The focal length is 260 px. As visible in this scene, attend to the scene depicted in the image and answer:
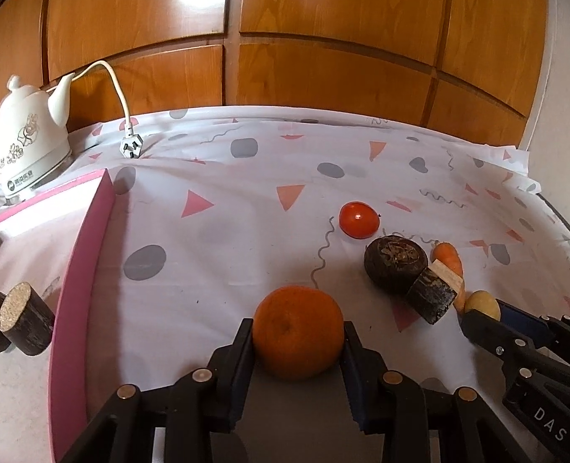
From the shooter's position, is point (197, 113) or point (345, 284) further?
point (197, 113)

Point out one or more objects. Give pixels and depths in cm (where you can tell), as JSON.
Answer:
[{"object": "pink-walled tray", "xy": [82, 269], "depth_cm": 11.1}, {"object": "tomato", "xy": [359, 220], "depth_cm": 18.0}, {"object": "white kettle", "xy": [26, 139]}]

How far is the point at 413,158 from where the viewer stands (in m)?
0.314

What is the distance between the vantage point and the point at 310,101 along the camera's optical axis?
413 millimetres

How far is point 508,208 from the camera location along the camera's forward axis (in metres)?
0.284

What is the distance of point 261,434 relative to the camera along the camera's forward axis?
0.256 feet

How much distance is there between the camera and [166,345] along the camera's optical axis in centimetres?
10.5

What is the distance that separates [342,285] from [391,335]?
4.2 cm

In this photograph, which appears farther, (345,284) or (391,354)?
(345,284)

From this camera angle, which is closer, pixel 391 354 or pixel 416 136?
pixel 391 354

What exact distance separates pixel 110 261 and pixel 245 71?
0.369 metres

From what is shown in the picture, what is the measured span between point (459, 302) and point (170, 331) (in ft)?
0.572

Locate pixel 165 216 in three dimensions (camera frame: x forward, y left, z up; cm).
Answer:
(18.4, 9.2, 1.3)

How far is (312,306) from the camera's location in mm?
97

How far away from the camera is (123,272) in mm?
137

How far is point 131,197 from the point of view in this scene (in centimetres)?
20.1

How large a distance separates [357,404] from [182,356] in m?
0.080

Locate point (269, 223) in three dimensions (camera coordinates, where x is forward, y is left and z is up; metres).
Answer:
(0.189, 0.011, 0.006)
